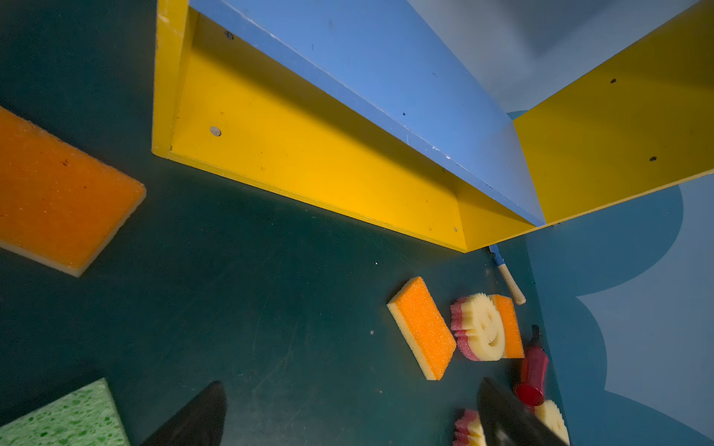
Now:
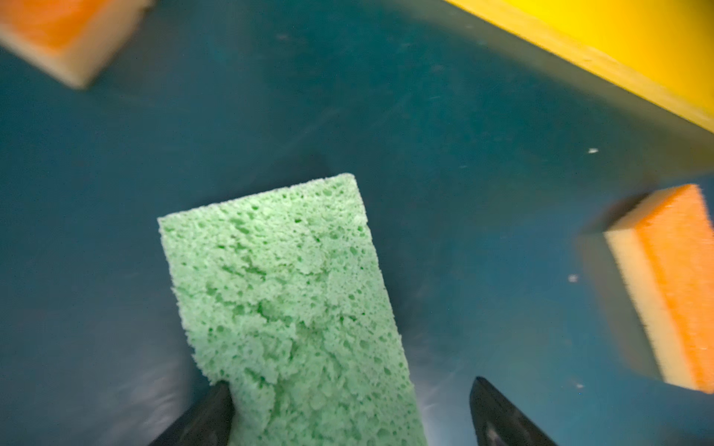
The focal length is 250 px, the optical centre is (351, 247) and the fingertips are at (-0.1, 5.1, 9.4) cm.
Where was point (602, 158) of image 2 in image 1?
[381, 266]
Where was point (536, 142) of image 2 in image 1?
[346, 264]
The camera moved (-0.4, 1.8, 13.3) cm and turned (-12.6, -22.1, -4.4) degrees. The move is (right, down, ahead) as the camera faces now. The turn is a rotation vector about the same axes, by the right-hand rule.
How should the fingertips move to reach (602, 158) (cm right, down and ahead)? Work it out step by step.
Match in image 1: (381, 266)
Lens distortion: small
Corrected for the turn = (381, 266) rotated by (12.6, 22.1, 4.4) degrees = (491, 216)
Shift in x = 491 - 602 = -111 px
Pixels from centre = 491 - 351 = 140 px
Depth = (focal length * move right - pixels from centre * move ahead) / shift = (250 * (-0.4) - 140 * 13.3) / (-111) = (-100 - 1862) / (-111) = -1962 / (-111) = 17.7 cm
Right of the camera: about 17.8 cm
Down from the camera: about -6.0 cm
From the fingertips = (right, down, depth) - fingertips = (17.8, -6.0, 17.7) - (-0.1, 5.1, 9.4) = (17.9, -11.1, 8.3) cm
Would closing now pinch that exact spot? no
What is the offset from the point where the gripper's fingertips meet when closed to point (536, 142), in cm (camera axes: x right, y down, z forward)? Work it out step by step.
Match in image 1: (346, 264)
Lens distortion: small
Corrected for the turn = (346, 264) rotated by (12.6, 22.1, 4.4) degrees = (448, 211)
Shift in x = 448 - 536 = -88 px
Pixels from centre = 448 - 351 = 97 px
Depth = (focal length * move right - pixels from centre * move ahead) / shift = (250 * (-0.4) - 97 * 13.3) / (-88) = (-100 - 1290.1) / (-88) = -1390.1 / (-88) = 15.8 cm
Right of the camera: about 11.7 cm
Down from the camera: about -6.2 cm
From the fingertips = (right, down, depth) - fingertips = (11.7, -6.2, 15.8) - (-0.1, 5.1, 9.4) = (11.8, -11.3, 6.4) cm
Would closing now pinch that exact spot? no
